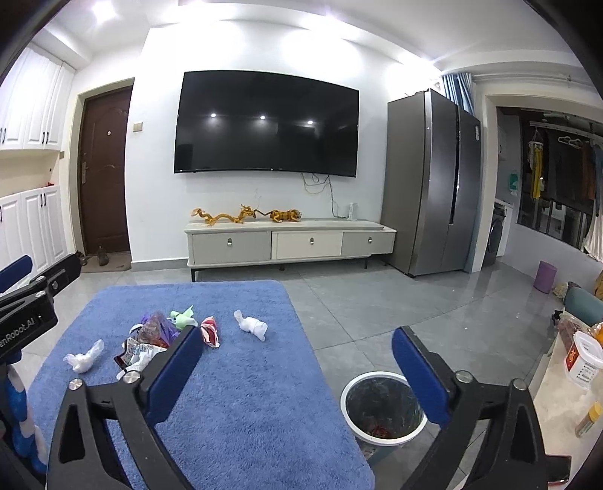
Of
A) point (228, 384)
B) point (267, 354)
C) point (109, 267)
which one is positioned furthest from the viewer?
point (109, 267)

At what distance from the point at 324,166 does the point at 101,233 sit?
2.54 meters

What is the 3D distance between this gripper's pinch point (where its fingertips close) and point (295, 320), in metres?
0.38

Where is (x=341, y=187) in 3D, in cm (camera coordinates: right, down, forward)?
(40.7, -69.8, 205.8)

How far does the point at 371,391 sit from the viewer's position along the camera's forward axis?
59.8 centimetres

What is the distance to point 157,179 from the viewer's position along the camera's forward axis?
1.54 metres

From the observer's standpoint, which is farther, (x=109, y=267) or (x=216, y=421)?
(x=109, y=267)

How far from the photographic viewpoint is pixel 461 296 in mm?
1625

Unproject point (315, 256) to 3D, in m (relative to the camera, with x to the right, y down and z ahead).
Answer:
(0.142, -0.049, 1.893)

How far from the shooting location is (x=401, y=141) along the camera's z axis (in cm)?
180.9

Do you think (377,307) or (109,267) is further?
(109,267)

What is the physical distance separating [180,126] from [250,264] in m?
1.24

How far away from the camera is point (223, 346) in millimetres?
401

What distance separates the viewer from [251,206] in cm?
186.3

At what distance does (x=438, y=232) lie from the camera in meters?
1.83

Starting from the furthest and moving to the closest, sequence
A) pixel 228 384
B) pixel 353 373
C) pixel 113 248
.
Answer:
1. pixel 113 248
2. pixel 353 373
3. pixel 228 384

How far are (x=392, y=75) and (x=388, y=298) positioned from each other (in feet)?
7.66

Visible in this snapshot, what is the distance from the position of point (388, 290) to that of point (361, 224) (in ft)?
2.13

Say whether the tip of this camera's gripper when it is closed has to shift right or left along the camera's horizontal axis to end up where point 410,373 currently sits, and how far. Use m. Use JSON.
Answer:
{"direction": "right", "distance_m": 0.048}

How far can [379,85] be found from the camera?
1.77 metres

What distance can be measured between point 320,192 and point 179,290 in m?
1.68

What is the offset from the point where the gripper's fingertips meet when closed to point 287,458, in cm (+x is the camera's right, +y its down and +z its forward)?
(-1.3, 20.1, 7.8)

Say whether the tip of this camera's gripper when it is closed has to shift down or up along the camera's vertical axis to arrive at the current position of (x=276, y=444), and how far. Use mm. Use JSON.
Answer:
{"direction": "down", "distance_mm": 193}

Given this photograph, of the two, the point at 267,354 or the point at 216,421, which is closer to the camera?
the point at 216,421

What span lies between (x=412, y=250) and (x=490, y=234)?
1541mm

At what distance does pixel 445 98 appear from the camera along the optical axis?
1.37 metres

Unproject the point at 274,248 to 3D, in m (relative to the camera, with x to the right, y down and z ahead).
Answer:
(-0.175, -0.112, 1.762)
